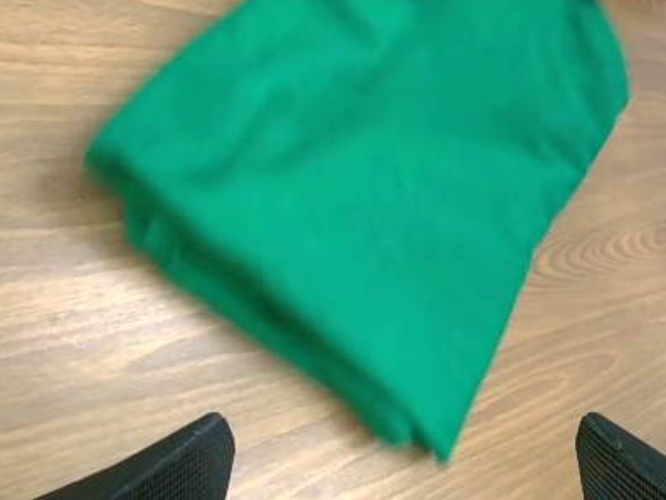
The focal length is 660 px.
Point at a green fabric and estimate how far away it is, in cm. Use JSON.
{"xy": [350, 167], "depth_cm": 29.4}
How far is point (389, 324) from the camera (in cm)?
30.2
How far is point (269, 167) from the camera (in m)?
0.265
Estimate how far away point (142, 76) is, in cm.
26.3
